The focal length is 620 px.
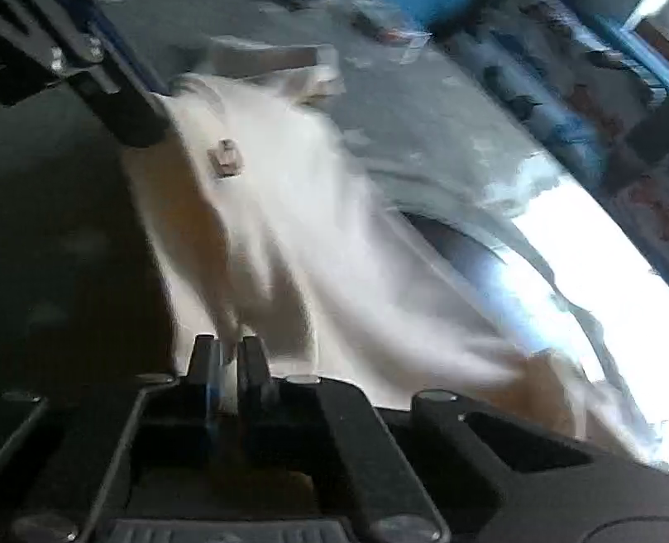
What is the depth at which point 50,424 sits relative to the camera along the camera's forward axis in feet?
0.263

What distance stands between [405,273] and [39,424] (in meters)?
0.285

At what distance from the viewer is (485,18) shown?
1.741 metres

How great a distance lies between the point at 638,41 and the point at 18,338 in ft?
6.927

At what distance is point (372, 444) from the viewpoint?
3.12 inches

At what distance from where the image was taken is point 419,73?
603 mm

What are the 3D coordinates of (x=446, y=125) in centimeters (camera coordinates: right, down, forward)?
(10.5, -13.1, 54.9)

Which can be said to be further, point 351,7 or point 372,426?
point 351,7

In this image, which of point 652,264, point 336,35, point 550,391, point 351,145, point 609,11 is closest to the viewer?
point 550,391

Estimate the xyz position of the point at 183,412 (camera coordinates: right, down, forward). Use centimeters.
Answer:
(-2.4, 2.3, 9.6)

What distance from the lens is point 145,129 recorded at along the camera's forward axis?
0.597ft

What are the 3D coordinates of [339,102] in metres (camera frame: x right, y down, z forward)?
(0.006, -0.132, 0.473)

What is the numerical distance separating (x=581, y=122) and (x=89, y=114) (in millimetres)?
1639

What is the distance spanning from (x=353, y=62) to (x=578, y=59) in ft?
4.607

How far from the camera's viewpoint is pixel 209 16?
0.464 metres

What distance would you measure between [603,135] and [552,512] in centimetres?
186.4

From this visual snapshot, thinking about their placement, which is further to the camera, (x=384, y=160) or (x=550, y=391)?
(x=384, y=160)

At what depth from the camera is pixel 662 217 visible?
160.1 centimetres

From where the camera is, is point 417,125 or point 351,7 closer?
point 417,125

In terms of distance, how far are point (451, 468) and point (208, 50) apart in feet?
1.343

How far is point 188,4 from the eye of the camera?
1.524ft

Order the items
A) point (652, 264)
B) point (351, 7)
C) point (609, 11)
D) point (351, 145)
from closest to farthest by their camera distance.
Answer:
point (351, 145) → point (351, 7) → point (652, 264) → point (609, 11)

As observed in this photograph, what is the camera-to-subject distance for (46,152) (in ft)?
0.929
